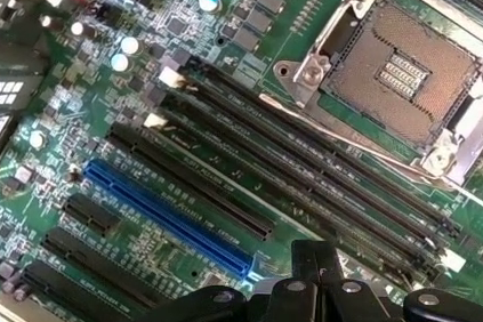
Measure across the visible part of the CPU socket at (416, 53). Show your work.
Actual span ≈ 7.6 cm
Edge pixels: (358, 142), (450, 3)
Span in the image = √((450 - 358)² + (142 - 3)²) = 167 px
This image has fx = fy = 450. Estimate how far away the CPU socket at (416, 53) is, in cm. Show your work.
Depth = focal length × actual span / span in the image = 450 × 7.6 / 167 = 20.5 cm
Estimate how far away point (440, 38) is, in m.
0.20
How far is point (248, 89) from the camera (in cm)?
20.7
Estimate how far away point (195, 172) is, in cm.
21.5
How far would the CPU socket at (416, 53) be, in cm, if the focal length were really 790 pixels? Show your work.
Depth = focal length × actual span / span in the image = 790 × 7.6 / 167 = 36.0 cm
